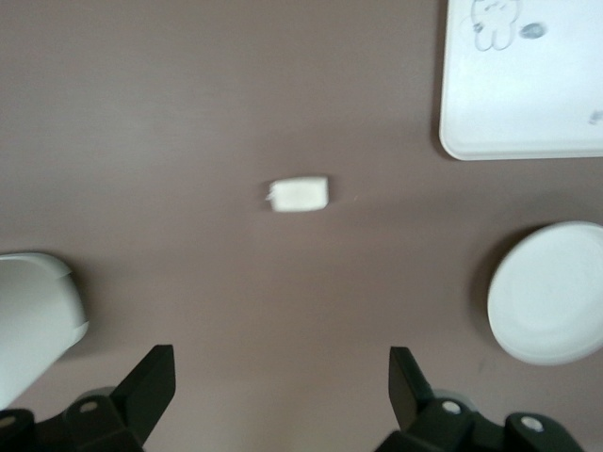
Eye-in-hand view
Q: How much jaw opening does the bun require? Use cm.
A: 4.0 cm.
Q: How far does the bun lie from the point of view of this shot? Use cm.
A: 42.0 cm.
Q: How distant is the bun at (301, 193) from the plate at (551, 294)? Use cm.
A: 38.0 cm.
Q: Tell me how far into the scene the plate sits, measured from the camera. Use cm.
A: 50.3 cm.
